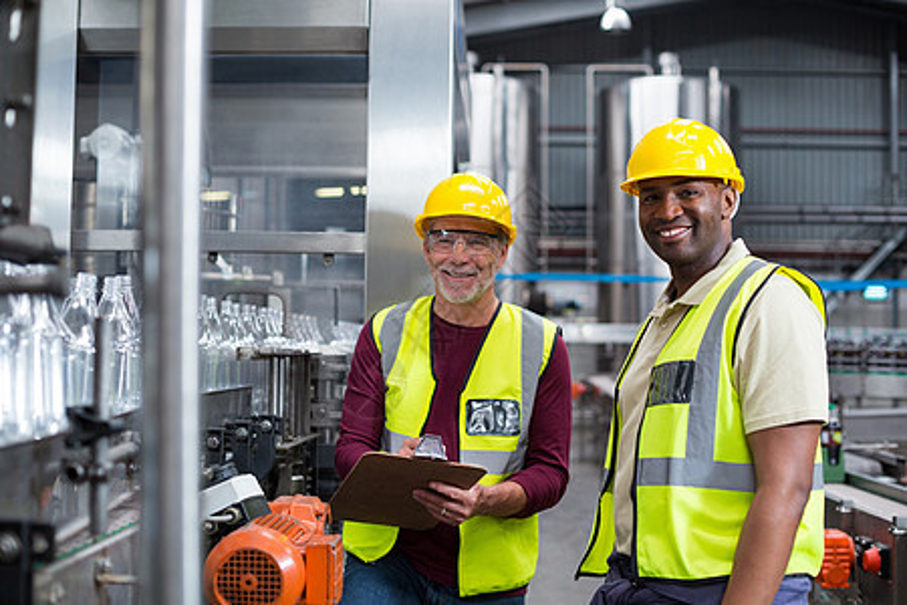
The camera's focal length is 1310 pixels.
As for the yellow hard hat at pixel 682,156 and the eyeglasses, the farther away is the eyeglasses.
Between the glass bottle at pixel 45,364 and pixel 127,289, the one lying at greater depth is pixel 127,289.
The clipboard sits 2.6m from the camera.
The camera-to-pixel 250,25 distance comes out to 3.3m.
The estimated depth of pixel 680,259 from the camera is 2.6m.
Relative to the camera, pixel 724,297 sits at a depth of 2.5m.
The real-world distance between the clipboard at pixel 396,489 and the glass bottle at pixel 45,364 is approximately 0.8m.
